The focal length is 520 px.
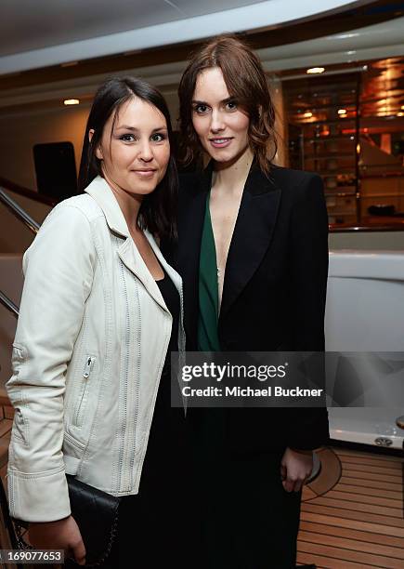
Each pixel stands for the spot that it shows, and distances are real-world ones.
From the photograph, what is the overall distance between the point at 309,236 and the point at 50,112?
21.8 ft

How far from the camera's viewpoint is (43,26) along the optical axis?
3.51 metres

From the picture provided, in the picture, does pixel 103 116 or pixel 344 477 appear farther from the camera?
pixel 344 477

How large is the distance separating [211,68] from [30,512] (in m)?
1.14

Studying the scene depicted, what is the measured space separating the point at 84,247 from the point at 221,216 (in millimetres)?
495

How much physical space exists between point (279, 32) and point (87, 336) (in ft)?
12.3

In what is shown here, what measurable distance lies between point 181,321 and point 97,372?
1.08 ft

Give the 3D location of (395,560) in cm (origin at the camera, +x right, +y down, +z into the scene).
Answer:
(79, 112, 213)

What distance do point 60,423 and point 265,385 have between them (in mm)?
614

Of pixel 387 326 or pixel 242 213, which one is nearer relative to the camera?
pixel 242 213

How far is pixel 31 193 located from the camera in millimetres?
6160

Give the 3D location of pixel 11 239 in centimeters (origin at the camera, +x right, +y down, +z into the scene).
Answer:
(-214, -51, 585)

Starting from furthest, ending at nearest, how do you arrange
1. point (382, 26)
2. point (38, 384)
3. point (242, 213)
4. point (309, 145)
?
point (309, 145) > point (382, 26) > point (242, 213) > point (38, 384)

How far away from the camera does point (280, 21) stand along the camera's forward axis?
3.25 meters

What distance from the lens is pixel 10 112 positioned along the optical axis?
746 centimetres

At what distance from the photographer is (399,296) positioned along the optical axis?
2.79 meters

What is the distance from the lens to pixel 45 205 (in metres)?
6.40

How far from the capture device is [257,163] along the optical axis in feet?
4.80

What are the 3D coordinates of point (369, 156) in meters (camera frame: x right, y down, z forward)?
(2.68, -2.05, 8.37)

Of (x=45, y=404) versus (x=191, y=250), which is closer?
(x=45, y=404)

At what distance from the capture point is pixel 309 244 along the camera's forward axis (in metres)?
1.35

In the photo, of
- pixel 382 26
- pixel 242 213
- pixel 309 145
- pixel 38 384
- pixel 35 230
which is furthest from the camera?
pixel 309 145

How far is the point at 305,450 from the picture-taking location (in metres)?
1.48
